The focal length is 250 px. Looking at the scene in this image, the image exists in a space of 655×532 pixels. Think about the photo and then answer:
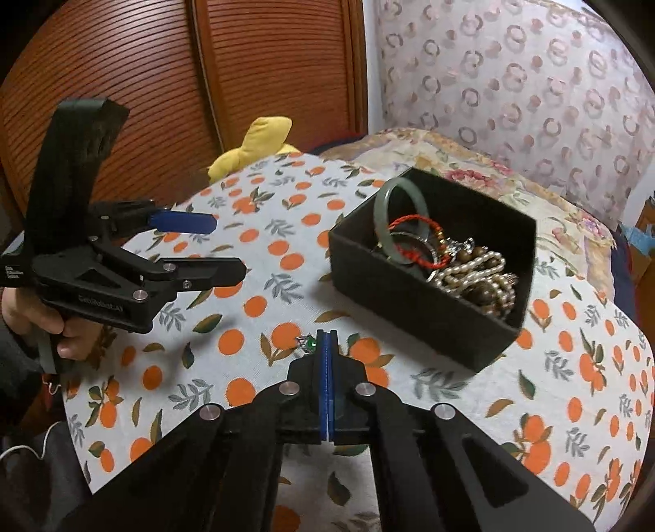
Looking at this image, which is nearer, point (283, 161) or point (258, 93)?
point (283, 161)

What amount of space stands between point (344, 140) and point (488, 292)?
114.8 cm

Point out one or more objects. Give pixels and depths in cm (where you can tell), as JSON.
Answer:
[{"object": "bangle", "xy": [385, 213]}, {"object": "black box", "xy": [409, 301], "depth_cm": 14.2}, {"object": "tabletop", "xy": [262, 295], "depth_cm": 19.9}, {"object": "green necklace", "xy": [308, 343]}, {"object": "cloth", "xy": [262, 213], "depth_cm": 27.9}]

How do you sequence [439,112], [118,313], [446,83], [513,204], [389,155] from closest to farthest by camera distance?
[118,313] < [513,204] < [389,155] < [446,83] < [439,112]

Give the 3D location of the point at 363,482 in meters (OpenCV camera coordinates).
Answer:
(0.021, 0.115, 0.105)

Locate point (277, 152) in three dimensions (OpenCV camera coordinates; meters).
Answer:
(-0.121, -0.310, 0.572)

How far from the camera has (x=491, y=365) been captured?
140mm

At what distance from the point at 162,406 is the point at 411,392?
174mm

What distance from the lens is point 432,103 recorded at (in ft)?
4.934

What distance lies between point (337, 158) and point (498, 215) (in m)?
0.840

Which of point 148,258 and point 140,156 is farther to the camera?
point 140,156

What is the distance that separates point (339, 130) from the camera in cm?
108.4

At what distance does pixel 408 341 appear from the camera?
0.162 meters

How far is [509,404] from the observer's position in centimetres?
11.9

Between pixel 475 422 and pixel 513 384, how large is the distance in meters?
0.042

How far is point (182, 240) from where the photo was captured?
26.3cm

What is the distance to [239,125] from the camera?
27.95 inches

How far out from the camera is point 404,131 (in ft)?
3.630
